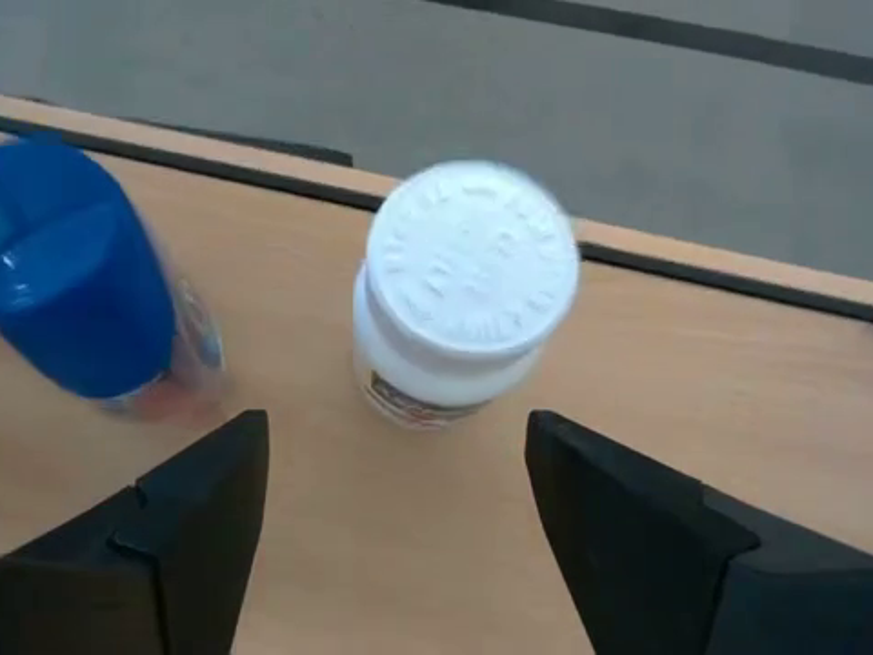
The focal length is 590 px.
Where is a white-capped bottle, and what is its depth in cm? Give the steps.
Position in the image: (462, 290)
Endpoints: (366, 238), (539, 350)
Size in the image = sqrt((539 - 366)^2 + (350 - 238)^2) = 206 px
Physical size: about 4.3 cm
Distance = focal length * physical size / size in the image = 590 * 4.3 / 206 = 12.3 cm
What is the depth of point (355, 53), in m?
1.345
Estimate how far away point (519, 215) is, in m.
0.127
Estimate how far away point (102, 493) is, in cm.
20.3
